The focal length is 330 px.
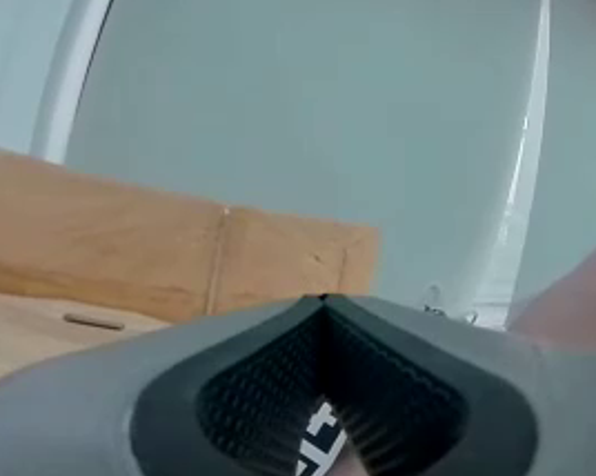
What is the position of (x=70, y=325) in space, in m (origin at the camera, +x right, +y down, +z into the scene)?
(-0.436, 0.190, 0.615)

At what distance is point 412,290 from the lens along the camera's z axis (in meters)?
1.326

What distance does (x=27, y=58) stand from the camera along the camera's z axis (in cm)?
55.7

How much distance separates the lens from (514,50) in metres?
1.167

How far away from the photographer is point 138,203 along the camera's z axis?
0.692 meters

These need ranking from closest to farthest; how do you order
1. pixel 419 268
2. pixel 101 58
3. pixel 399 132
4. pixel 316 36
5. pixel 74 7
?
pixel 74 7, pixel 101 58, pixel 316 36, pixel 399 132, pixel 419 268

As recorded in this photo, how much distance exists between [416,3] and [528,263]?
4.475 feet

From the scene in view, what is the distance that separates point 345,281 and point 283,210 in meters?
0.297

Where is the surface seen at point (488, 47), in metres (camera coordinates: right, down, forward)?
(0.811, -0.768, 1.118)

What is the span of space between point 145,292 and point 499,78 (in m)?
1.507

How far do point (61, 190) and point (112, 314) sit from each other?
279 millimetres

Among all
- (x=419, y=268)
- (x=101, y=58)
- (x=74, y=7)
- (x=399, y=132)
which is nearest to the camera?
(x=74, y=7)

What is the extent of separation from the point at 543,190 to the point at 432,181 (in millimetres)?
752

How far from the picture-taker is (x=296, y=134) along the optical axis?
3.222ft

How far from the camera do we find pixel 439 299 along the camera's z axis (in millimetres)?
1393

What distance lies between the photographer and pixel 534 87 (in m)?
1.262

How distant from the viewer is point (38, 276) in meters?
0.662

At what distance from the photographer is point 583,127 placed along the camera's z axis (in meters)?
1.452

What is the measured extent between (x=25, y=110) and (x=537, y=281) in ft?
7.088

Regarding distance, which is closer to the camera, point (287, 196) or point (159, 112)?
point (159, 112)

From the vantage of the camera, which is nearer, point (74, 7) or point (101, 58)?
point (74, 7)

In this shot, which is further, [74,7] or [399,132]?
[399,132]

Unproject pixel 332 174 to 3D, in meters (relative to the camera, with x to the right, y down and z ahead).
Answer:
(0.110, -0.201, 1.063)
